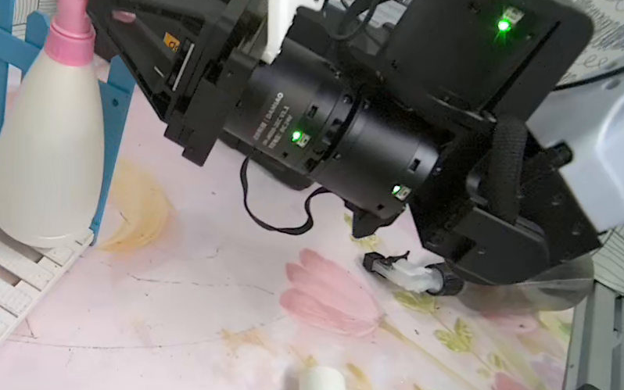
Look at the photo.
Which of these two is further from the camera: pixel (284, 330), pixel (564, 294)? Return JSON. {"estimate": "pixel (564, 294)"}
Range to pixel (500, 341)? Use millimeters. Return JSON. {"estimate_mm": 615}
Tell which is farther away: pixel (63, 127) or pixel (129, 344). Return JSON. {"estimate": "pixel (129, 344)"}
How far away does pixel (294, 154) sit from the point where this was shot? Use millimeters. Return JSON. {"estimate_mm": 307}
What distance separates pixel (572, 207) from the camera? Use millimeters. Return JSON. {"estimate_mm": 326}
